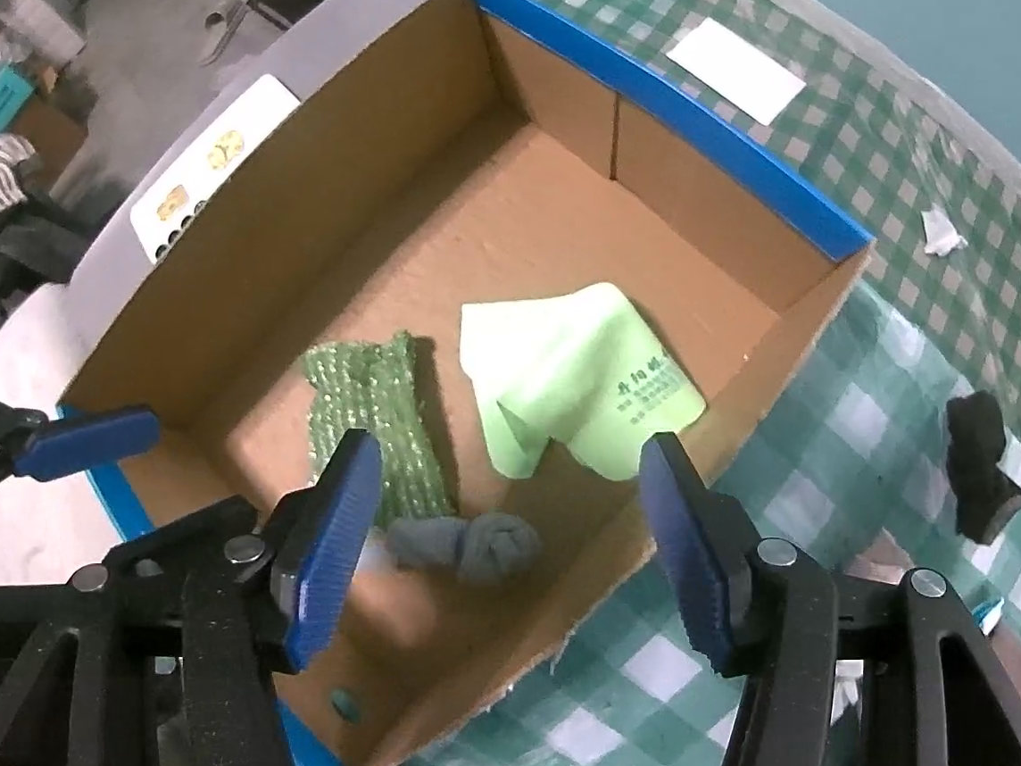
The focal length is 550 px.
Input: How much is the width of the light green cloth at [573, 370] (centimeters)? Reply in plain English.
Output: Width-wise, the light green cloth at [573, 370] comes in at 10.8 cm.
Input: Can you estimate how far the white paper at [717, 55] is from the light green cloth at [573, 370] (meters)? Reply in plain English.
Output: distance from the light green cloth at [573, 370] to the white paper at [717, 55] is roughly 0.693 m
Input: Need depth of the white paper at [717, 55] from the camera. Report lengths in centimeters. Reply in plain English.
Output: The estimated depth of the white paper at [717, 55] from the camera is 73.5 cm.
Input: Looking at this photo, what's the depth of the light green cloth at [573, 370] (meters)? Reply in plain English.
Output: The light green cloth at [573, 370] appears at a camera distance of 0.255 m.
